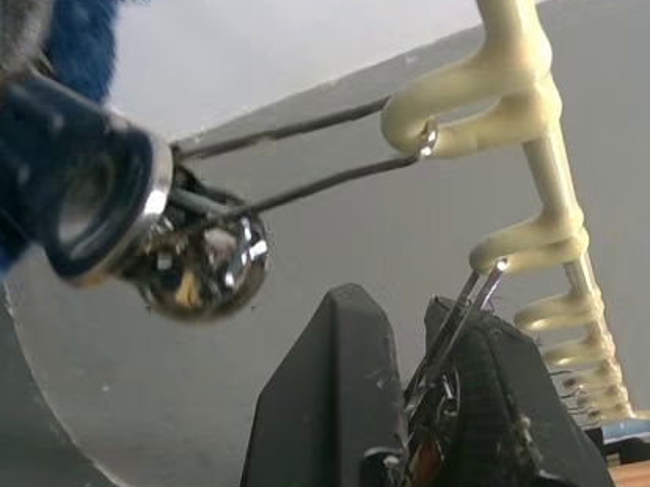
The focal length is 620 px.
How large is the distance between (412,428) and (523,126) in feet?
0.174

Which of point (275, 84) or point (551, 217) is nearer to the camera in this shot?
point (551, 217)

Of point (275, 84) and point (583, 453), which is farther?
point (275, 84)

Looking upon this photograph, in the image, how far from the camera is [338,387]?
0.224ft

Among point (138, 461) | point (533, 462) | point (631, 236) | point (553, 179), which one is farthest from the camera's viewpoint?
point (138, 461)

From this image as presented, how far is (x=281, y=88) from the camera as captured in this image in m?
0.767

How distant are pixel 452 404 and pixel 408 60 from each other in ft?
2.243

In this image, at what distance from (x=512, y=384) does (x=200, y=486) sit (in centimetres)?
82.4

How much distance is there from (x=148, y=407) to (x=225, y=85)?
0.422 m

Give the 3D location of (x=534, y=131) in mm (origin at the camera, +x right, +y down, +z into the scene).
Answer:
(35, -19, 102)

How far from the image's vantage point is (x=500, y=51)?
0.095 m

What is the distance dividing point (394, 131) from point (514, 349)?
1.74 inches

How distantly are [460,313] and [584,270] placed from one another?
0.060 m

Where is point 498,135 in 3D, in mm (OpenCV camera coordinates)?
(29, -18, 104)

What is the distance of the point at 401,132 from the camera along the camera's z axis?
106mm

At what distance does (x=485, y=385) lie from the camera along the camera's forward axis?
2.95 inches

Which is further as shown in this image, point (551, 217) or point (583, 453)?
point (551, 217)

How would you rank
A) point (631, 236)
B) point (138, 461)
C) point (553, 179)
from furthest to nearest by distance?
point (138, 461) > point (631, 236) > point (553, 179)

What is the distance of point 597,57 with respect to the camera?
0.625 m

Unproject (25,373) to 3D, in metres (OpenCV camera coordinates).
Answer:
(-0.373, 0.162, 0.771)

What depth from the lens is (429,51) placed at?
0.710 metres

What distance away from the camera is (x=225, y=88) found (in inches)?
29.94

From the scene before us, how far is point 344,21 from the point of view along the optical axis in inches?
27.24
